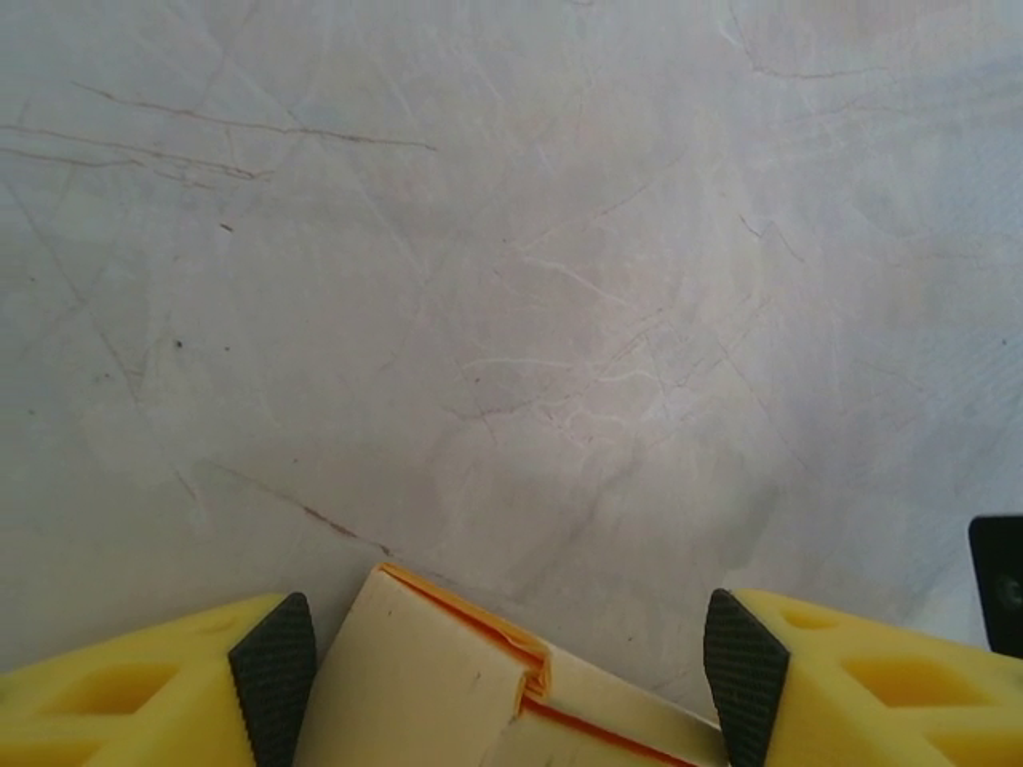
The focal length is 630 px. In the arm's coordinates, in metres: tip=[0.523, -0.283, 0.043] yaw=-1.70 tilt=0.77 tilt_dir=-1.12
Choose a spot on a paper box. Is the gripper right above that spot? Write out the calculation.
Paper box: at (424, 679)
Where the gripper would land: (507, 623)
Gap right in the image ~ -0.017 m
Gap up in the image ~ -0.002 m
Image right, in the arm's axes = (cos(yaw), sin(yaw)) = (cos(-1.70), sin(-1.70)) = (-0.129, -0.992)
Image up, in the arm's axes = (-sin(yaw), cos(yaw)) = (0.992, -0.129)
Move = gap right * image right + gap up * image up = -0.017 * (-0.129, -0.992) + (-0.002) * (0.992, -0.129) = (0.000, 0.017) m
Target = tip + move = (0.523, -0.283) + (0.000, 0.017) = (0.523, -0.266) m
Length of the move = sqrt(0.000**2 + 0.017**2) = 0.017 m
Lined up (within 0.02 m)? 0.017 < 0.02, so yes
